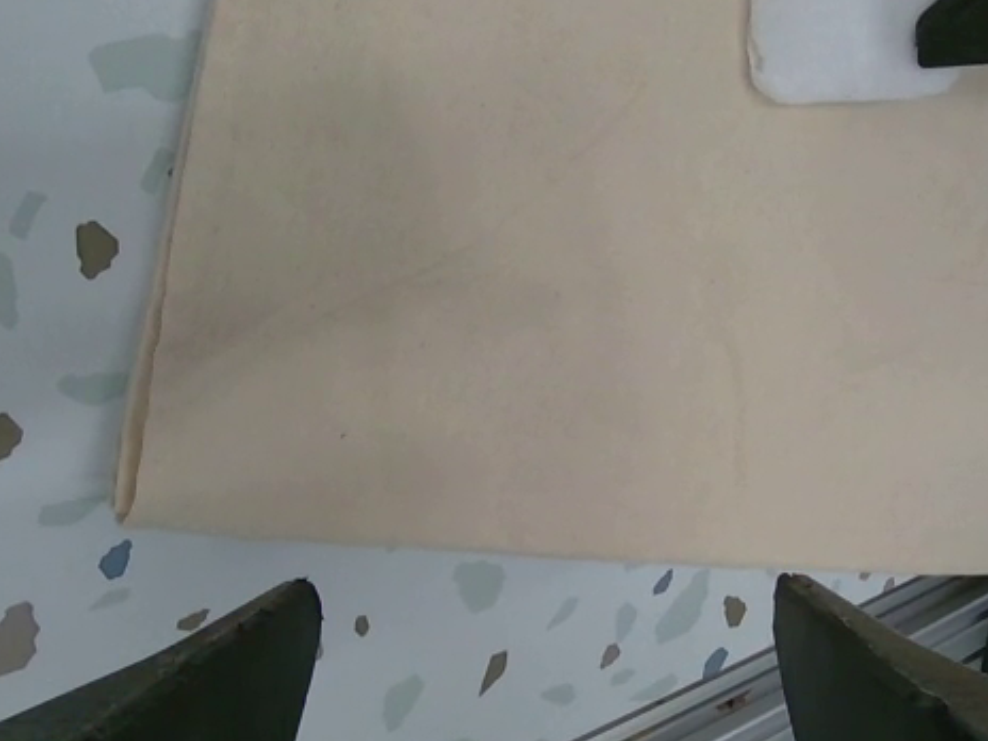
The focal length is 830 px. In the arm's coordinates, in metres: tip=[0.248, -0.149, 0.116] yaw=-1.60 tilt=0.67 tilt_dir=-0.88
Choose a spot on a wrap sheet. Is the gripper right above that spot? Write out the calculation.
Wrap sheet: pixel (516, 282)
Going straight down, the gripper lands at: (368, 407)
Offset right in the picture ≈ 0.046 m
Offset up in the picture ≈ 0.029 m
Picture right, in the arm's axes = (cos(yaw), sin(yaw)) = (cos(-1.60), sin(-1.60)) = (-0.029, -1.000)
Picture up, in the arm's axes = (-sin(yaw), cos(yaw)) = (1.000, -0.029)
Move = offset right × picture right + offset up × picture up = 0.046 × (-0.029, -1.000) + 0.029 × (1.000, -0.029) = (0.028, -0.047) m
New position = tip + move = (0.248, -0.149) + (0.028, -0.047) = (0.276, -0.196) m
Length of the move = √(0.028² + (-0.047)²) = 0.055 m
Lined up (within 0.02 m)? 0.055 ≥ 0.02, so no
